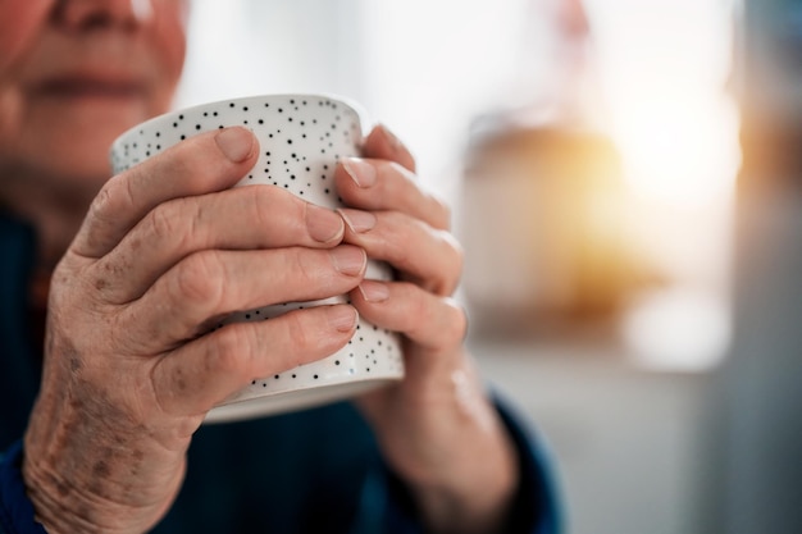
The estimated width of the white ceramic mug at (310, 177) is 10 cm.
